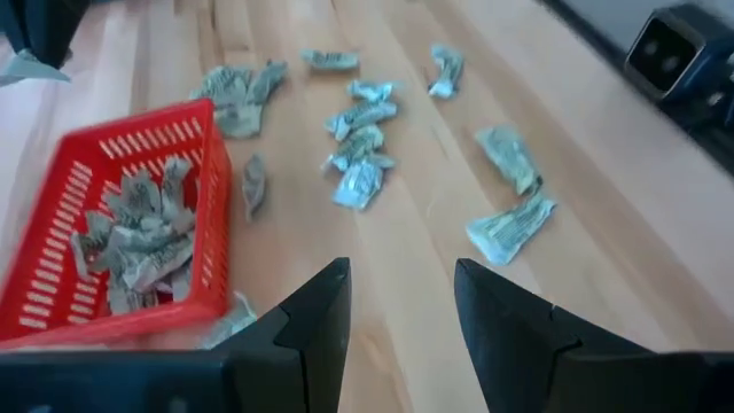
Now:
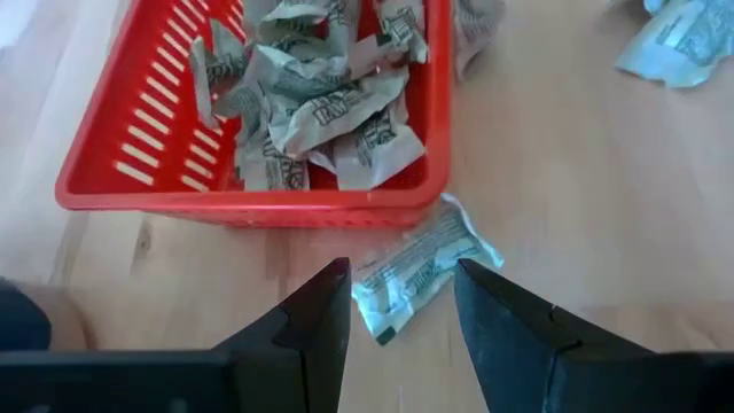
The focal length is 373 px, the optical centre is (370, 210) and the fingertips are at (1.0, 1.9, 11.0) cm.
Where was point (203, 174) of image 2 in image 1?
[84, 312]
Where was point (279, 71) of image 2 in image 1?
[129, 239]
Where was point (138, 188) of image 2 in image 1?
[35, 332]
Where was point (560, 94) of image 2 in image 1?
[303, 222]
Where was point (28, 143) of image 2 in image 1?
out of view
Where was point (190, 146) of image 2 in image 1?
[74, 296]
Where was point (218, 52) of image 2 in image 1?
[91, 232]
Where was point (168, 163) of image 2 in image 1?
[57, 311]
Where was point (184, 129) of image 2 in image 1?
[68, 286]
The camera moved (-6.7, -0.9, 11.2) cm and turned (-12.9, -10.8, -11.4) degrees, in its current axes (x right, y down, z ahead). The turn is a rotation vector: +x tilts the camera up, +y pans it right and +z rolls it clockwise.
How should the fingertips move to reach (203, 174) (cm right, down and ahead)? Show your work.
Match in image 1: (84, 312)
Lens distortion: small, but the parallax is too slight for a reliable depth
Estimated depth ≈ 15.0 cm
Right of the camera = (x − centre x) × depth ÷ focal length = (203 − 370) × 15.0 ÷ 373 = -6.7 cm
Down from the camera = (y − centre y) × depth ÷ focal length = (174 − 210) × 15.0 ÷ 373 = -1.4 cm
Offset = (right, down, depth) − fingertips = (-6.7, -1.4, 15.0) − (1.0, 1.9, 11.0) = (-7.7, -3.3, 4.0) cm
Between the fingers? no
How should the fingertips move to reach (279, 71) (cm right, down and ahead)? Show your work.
Match in image 1: (129, 239)
Lens distortion: small
With the camera's turn undone = (129, 239) rotated by (12.9, 10.8, 11.4) degrees = (222, 118)
Disparity in x = 222 − 279 = -57 px
Pixels from centre = 222 − 370 = -148 px
Depth = (focal length × move right − pixels from centre × move ahead) ÷ disparity = (373 × (-6.7) − (-148) × 11.2) ÷ (-57) = (-2499.1 − (-1657.6)) ÷ (-57) = -841.5 ÷ (-57) = 14.8 cm
Right of the camera = (x − centre x) × depth ÷ focal length = (279 − 370) × 14.8 ÷ 373 = -3.6 cm
Down from the camera = (y − centre y) × depth ÷ focal length = (71 − 210) × 14.8 ÷ 373 = -5.5 cm
Offset = (right, down, depth) − fingertips = (-3.6, -5.5, 14.8) − (1.0, 1.9, 11.0) = (-4.6, -7.4, 3.8) cm
Between the fingers? no
